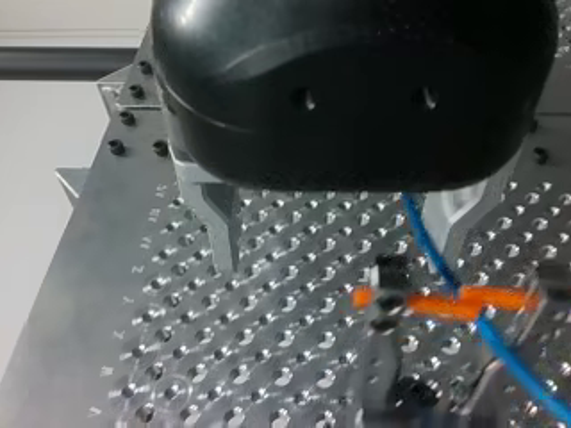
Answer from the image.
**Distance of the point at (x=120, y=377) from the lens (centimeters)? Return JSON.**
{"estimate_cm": 25.5}

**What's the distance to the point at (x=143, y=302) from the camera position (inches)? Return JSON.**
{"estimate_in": 11.1}

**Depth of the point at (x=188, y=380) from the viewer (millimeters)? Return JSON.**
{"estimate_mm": 252}

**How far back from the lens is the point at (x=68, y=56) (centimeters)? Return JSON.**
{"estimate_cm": 49.2}

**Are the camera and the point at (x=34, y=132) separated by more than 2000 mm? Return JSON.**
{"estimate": false}

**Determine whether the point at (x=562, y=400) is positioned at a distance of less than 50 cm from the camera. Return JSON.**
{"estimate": true}

